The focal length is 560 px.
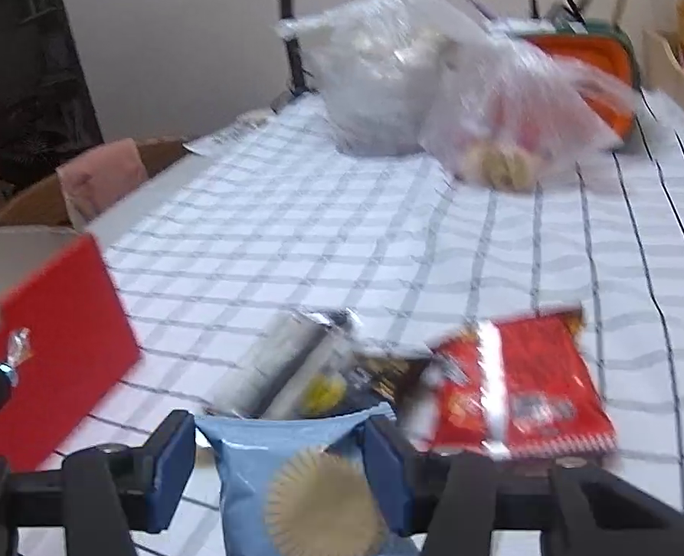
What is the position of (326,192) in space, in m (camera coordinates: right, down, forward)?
(-0.017, -0.097, 0.646)

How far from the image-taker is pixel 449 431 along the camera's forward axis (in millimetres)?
282

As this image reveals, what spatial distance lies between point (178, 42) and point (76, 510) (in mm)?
1258

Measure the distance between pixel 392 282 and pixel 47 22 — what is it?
3.289 metres

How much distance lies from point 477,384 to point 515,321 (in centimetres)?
5.5

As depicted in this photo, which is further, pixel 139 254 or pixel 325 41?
pixel 325 41

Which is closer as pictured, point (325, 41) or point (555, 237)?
point (555, 237)

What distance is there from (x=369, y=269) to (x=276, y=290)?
80mm

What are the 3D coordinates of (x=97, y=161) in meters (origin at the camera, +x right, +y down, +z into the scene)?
(-0.418, -0.205, 0.908)

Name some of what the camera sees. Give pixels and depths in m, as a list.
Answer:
- light blue biscuit packet (300, 497): 0.116 m

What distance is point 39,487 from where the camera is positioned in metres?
0.081

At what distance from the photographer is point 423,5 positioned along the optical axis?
536mm

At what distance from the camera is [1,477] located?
75 mm

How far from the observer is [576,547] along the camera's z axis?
0.063 metres

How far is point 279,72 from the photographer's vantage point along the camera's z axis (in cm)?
112.3

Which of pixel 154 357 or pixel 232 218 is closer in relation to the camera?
pixel 154 357

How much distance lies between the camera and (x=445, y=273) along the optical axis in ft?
1.469

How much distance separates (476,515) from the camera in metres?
0.075
